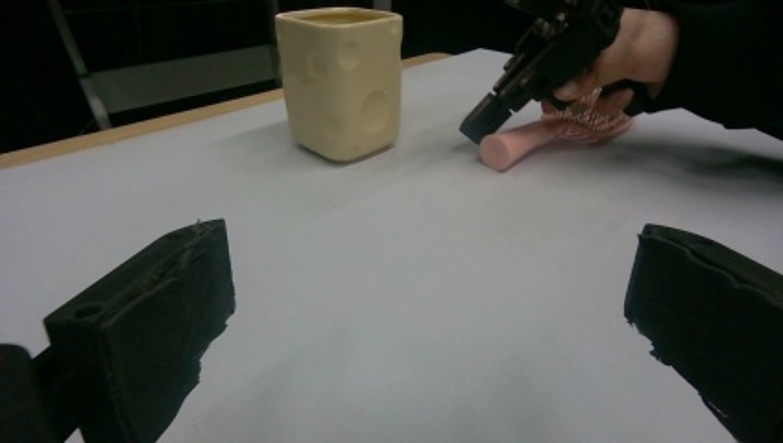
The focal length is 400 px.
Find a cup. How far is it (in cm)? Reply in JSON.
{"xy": [338, 41], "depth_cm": 28.3}
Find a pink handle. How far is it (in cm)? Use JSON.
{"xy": [506, 144], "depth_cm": 32.6}
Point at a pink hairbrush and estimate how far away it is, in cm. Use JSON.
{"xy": [577, 124], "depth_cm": 37.7}
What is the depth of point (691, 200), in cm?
30.5
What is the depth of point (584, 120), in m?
0.37
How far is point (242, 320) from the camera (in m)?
0.20
